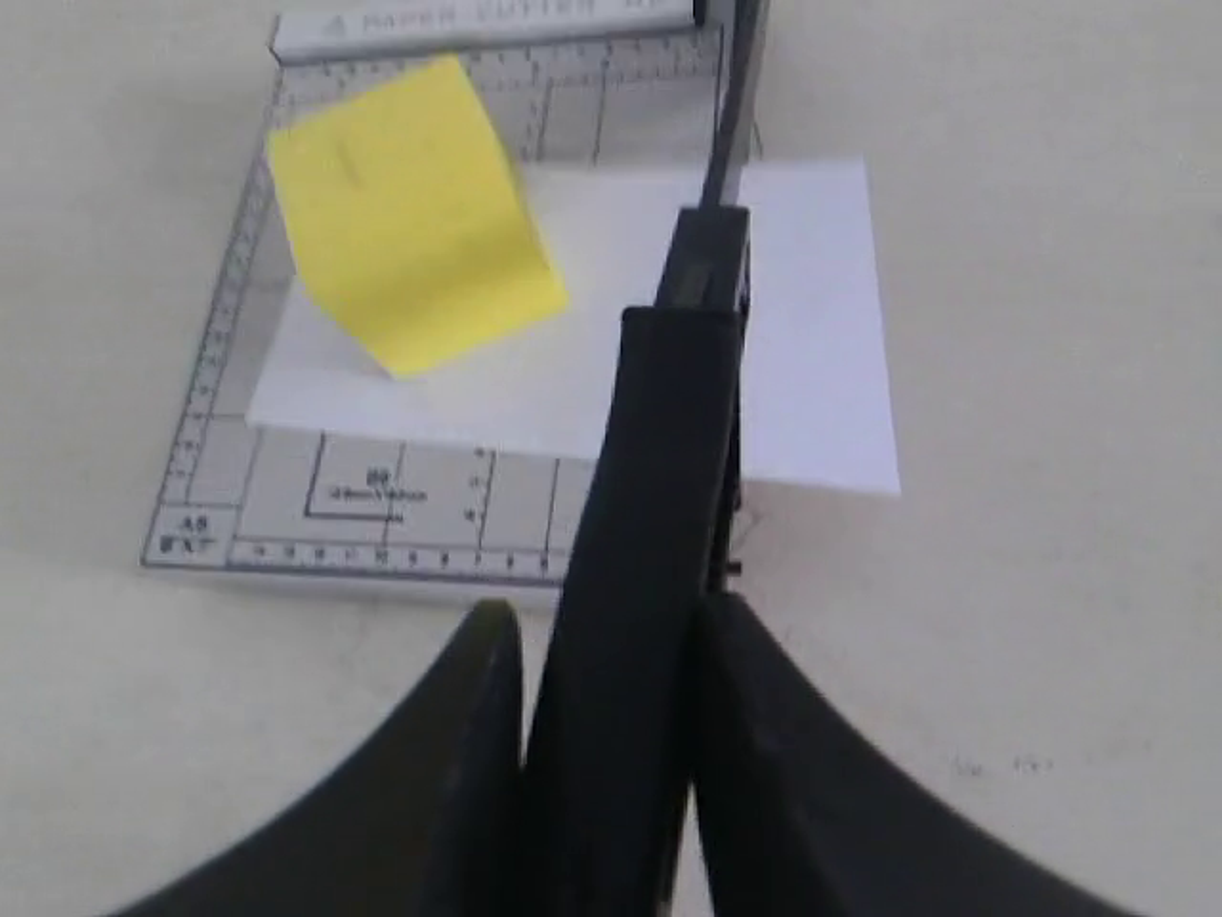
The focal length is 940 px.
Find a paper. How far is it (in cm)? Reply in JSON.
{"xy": [413, 237], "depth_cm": 24.0}
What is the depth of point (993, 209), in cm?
30.8
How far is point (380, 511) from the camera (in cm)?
27.8
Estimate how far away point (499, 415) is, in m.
0.281
